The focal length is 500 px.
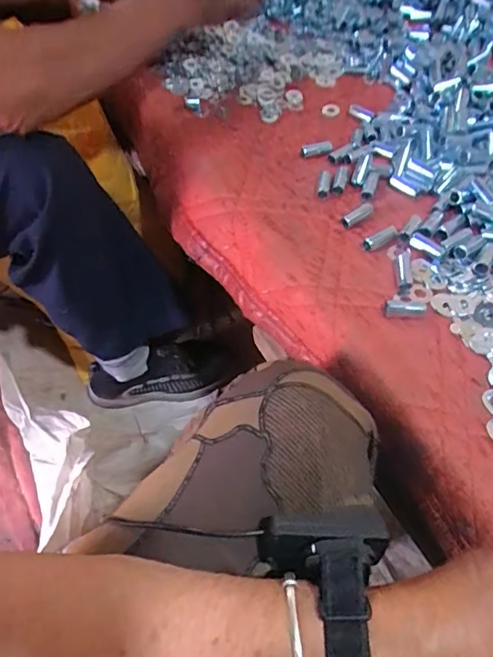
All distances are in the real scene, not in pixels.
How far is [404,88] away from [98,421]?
705mm

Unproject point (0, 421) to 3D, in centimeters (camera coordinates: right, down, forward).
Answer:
(-43.1, 16.4, 87.6)

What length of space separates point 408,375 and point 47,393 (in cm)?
71.8

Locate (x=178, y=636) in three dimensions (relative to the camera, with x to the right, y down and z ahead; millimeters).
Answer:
(-35, 159, 257)

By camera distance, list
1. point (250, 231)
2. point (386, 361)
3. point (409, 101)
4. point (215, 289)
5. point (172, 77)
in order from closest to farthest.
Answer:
1. point (386, 361)
2. point (250, 231)
3. point (409, 101)
4. point (172, 77)
5. point (215, 289)

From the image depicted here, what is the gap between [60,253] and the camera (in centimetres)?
55.2

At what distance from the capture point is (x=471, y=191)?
1.612ft

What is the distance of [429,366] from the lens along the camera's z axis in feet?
1.312

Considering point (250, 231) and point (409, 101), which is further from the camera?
point (409, 101)

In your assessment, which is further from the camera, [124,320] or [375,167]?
[124,320]

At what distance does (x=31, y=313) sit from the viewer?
1.021 m

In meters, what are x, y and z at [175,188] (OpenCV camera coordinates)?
(-0.086, -0.170, 0.608)

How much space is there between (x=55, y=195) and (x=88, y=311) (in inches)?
6.96

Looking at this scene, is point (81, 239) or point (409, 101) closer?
point (81, 239)

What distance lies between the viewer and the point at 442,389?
387 mm

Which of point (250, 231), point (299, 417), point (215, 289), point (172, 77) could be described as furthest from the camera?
point (215, 289)

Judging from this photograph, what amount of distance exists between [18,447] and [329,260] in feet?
2.158

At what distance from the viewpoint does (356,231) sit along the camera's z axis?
1.611 ft

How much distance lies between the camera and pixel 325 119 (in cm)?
61.4

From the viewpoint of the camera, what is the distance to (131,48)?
0.685 metres

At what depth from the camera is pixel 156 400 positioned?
896 mm

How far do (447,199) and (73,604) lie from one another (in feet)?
1.512

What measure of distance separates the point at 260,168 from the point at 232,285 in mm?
139
